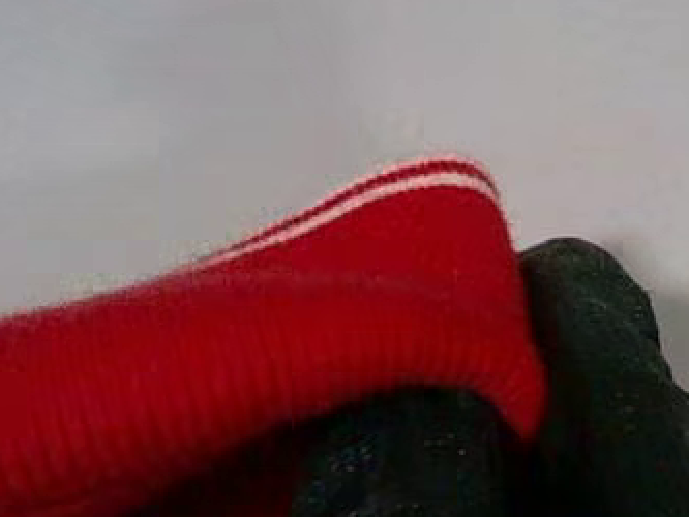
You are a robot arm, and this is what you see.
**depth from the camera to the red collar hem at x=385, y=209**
3.4 in

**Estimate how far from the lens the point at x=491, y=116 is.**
7.7 in

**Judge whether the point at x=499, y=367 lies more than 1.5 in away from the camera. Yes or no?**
Yes

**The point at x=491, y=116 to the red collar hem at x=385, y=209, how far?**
4.7 in

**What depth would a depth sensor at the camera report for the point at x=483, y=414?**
2.5 in

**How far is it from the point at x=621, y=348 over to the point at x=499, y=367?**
0.5 in

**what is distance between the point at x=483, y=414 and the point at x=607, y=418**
0.4 in

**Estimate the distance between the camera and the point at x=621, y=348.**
2.7 in

